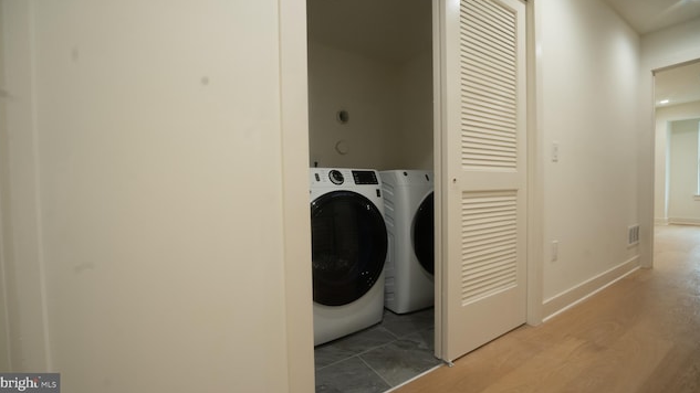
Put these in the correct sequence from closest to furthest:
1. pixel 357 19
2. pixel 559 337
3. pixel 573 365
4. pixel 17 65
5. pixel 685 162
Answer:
pixel 17 65
pixel 573 365
pixel 559 337
pixel 357 19
pixel 685 162

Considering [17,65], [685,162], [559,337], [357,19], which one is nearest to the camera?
[17,65]

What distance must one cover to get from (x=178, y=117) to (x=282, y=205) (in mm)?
320

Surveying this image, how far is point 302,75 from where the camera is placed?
30.3 inches

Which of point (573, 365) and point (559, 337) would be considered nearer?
point (573, 365)

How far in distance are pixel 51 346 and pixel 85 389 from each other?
115 millimetres

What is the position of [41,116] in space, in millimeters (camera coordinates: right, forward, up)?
(-585, 518, 152)

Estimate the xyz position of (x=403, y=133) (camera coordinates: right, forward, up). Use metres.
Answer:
(0.52, 2.71, 0.63)

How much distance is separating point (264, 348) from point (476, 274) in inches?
39.0

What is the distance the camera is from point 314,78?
230 cm

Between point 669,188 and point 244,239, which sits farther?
point 669,188

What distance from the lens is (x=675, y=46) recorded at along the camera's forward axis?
2279 millimetres

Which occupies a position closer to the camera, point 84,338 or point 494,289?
point 84,338

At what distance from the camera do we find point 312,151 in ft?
7.46

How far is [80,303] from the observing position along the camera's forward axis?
21.9 inches

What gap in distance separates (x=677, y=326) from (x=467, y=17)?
1.95 metres

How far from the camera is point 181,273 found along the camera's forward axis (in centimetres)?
65

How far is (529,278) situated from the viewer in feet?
4.90

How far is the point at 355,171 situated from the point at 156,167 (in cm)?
98

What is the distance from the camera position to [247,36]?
0.70m

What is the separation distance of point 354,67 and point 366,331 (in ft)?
7.15

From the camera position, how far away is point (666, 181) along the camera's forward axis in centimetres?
525

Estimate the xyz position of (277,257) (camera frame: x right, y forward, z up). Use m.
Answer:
(-0.20, 0.75, -0.17)
